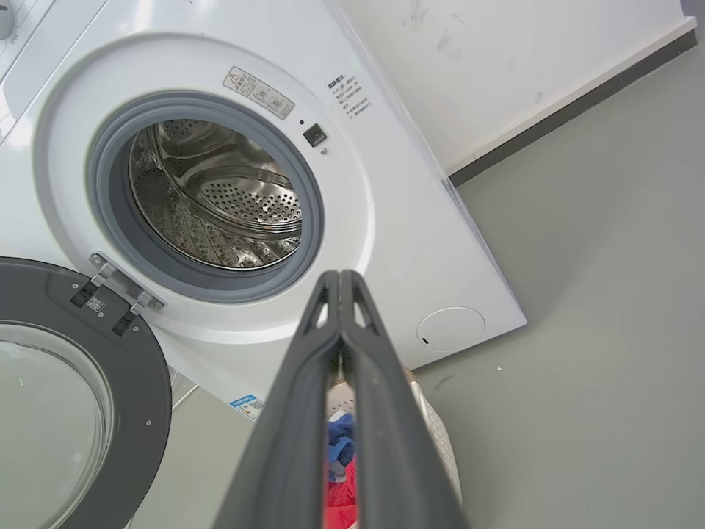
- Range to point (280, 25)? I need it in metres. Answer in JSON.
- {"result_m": 0.362}
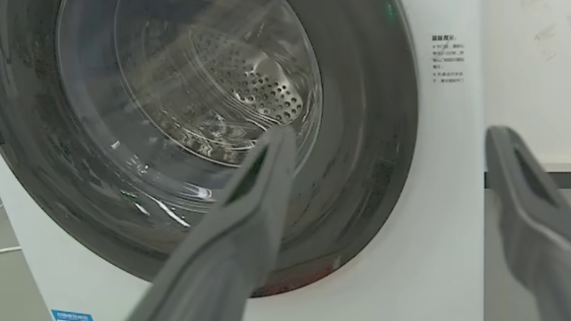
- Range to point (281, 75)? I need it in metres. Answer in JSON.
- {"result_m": 0.534}
